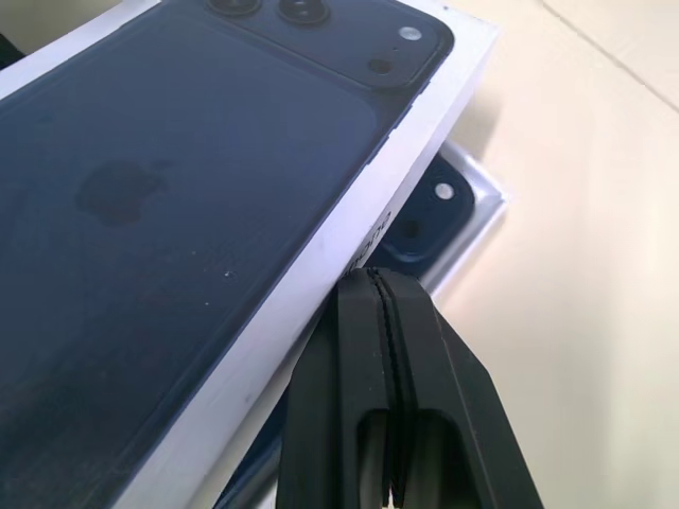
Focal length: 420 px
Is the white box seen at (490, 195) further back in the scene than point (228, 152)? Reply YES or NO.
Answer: YES
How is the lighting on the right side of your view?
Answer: Bright and slightly washed out.
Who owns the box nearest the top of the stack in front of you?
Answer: I can't tell who owns it from the photo.
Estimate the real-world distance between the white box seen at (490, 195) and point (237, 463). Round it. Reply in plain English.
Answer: My estimate is 0.13m.
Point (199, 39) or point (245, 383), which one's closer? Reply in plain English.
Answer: Point (245, 383) is closer to the camera.
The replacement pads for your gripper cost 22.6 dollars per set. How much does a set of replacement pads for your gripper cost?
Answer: A set of replacement pads costs 22.6 dollars.
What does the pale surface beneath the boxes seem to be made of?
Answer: It seems to be made of smooth, slightly glossy tile or a similar hard material.
